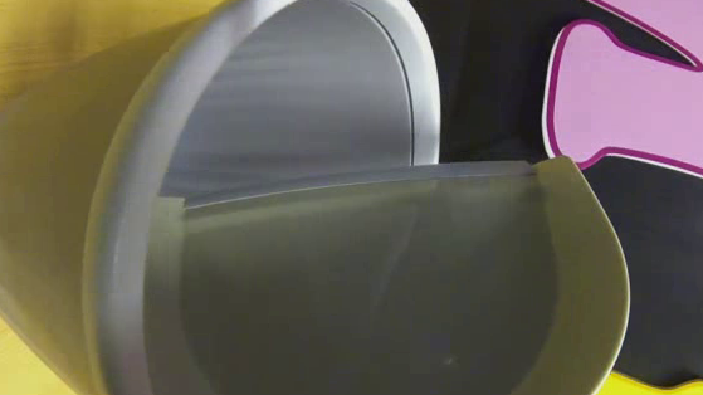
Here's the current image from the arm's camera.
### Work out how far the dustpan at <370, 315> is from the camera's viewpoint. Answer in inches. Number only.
5.8

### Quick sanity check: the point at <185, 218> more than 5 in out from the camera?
Yes.

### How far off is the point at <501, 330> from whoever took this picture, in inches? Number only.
5.4

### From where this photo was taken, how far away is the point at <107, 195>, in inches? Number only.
2.6

